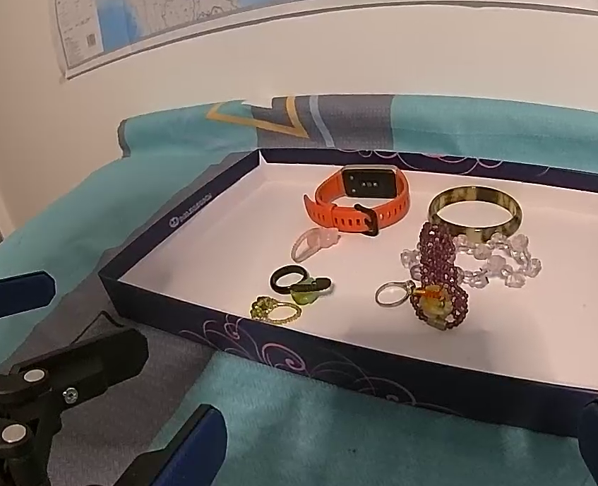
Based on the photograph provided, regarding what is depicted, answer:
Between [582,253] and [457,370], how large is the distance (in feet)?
0.466

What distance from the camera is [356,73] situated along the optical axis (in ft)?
1.376

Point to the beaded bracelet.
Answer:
(442, 268)

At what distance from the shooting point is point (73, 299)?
11.68 inches

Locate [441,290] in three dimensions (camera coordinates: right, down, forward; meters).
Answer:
(0.069, 0.023, 0.202)

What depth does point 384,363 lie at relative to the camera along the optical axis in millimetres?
157

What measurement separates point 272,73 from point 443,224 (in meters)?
0.315

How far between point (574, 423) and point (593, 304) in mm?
85

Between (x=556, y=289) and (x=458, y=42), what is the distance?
0.259 m

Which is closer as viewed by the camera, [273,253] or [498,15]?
[273,253]

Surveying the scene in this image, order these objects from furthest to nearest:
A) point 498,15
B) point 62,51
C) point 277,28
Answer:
1. point 62,51
2. point 277,28
3. point 498,15

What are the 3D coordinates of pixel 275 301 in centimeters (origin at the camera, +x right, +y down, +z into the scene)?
(-1.3, 3.2, 23.9)

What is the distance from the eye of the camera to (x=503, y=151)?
353mm

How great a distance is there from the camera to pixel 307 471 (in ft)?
0.496

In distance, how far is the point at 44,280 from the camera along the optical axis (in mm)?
207

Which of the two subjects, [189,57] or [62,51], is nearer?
[189,57]

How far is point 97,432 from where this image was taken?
18.9 cm

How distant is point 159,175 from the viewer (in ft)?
1.581
